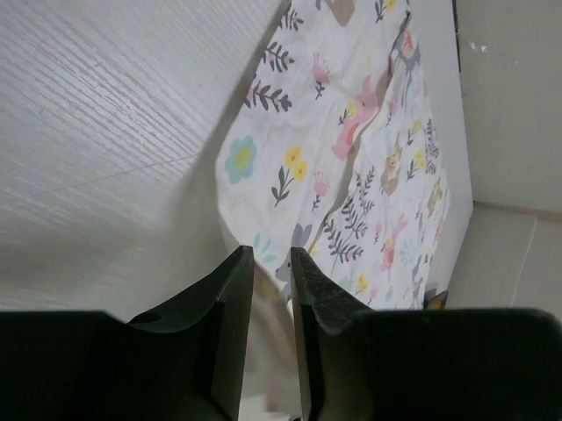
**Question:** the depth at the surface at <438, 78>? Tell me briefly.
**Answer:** The surface at <438, 78> lies at roughly 16.7in from the camera.

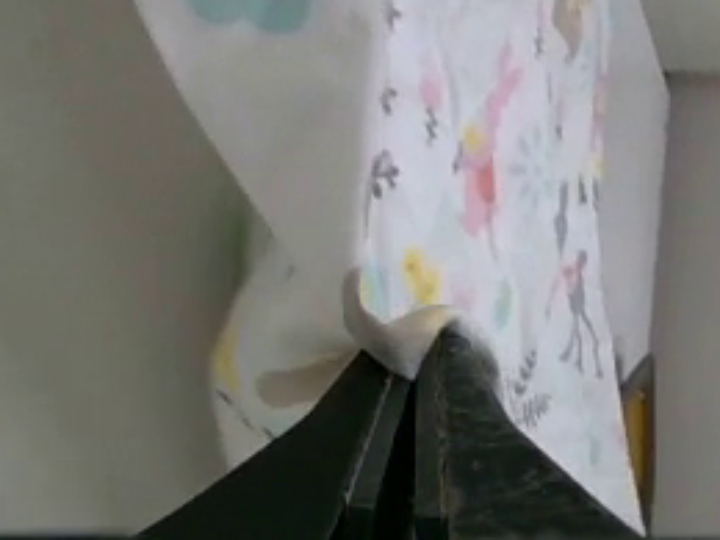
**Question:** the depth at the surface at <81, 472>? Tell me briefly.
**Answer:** The surface at <81, 472> lies at roughly 8.3in from the camera.

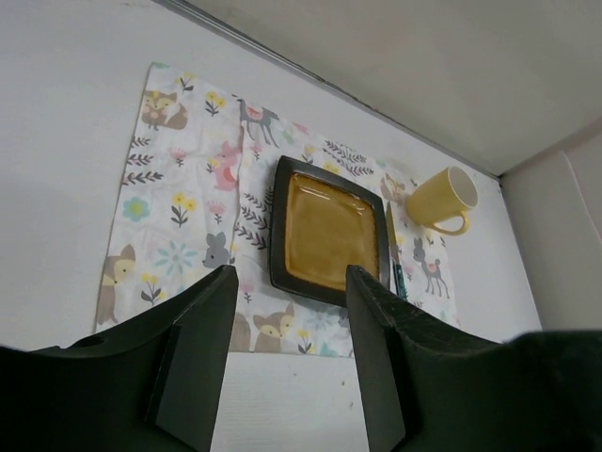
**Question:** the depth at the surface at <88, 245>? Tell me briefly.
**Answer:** The surface at <88, 245> lies at roughly 13.6in from the camera.

